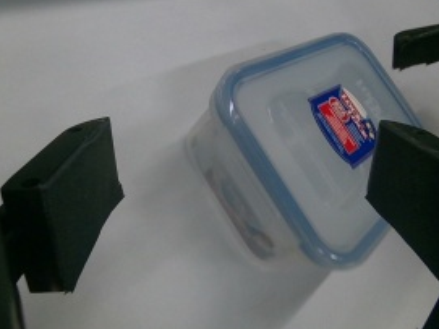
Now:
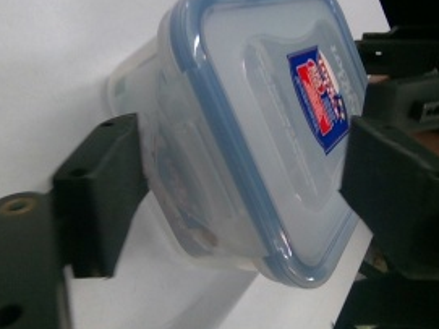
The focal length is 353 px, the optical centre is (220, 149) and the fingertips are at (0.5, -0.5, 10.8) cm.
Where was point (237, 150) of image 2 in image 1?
[267, 173]
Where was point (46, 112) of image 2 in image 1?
[149, 165]
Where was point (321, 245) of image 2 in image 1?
[352, 237]
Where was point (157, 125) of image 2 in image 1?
[219, 164]
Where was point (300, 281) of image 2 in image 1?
[332, 263]
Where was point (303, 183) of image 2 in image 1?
[330, 192]
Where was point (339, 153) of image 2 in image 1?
[366, 165]
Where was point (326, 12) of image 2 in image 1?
[351, 53]
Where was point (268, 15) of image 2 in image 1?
[289, 73]
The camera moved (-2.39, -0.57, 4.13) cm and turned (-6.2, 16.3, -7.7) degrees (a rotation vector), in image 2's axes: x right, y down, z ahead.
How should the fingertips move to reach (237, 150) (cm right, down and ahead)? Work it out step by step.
Same point in image 1: (267, 173)
Lens distortion: small
With the camera's turn undone = (267, 173) rotated by (6.2, -16.3, 7.7) degrees = (165, 134)
Disparity in x = 165 - 237 = -72 px
Pixels from centre = 165 - 220 = -55 px
Depth = (focal length · move right - pixels from centre · move ahead) / disparity = (353 · (-2.39) - (-55) · 4.13) / (-72) = (-843.67 - (-227.15)) / (-72) = -616.52 / (-72) = 8.6 cm
Right of the camera = (x - centre x) · depth / focal length = (237 - 220) · 8.6 / 353 = 0.4 cm
Down from the camera = (y - centre y) · depth / focal length = (150 - 149) · 8.6 / 353 = 0.0 cm
Offset = (right, down, depth) - fingertips = (0.4, 0.0, 8.6) - (0.5, -0.5, 10.8) = (-0.1, 0.5, -2.2) cm
Is that point where the fingertips would close? yes
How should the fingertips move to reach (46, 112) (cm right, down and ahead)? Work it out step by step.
Same point in image 1: (149, 165)
Lens distortion: small, but the parallax is too slight for a reliable depth
Depth ≈ 10.6 cm
Right of the camera = (x - centre x) · depth / focal length = (46 - 220) · 10.6 / 353 = -5.2 cm
Down from the camera = (y - centre y) · depth / focal length = (112 - 149) · 10.6 / 353 = -1.1 cm
Offset = (right, down, depth) - fingertips = (-5.2, -1.1, 10.6) - (0.5, -0.5, 10.8) = (-5.7, -0.6, -0.2) cm
Is that point where the fingertips would close? no
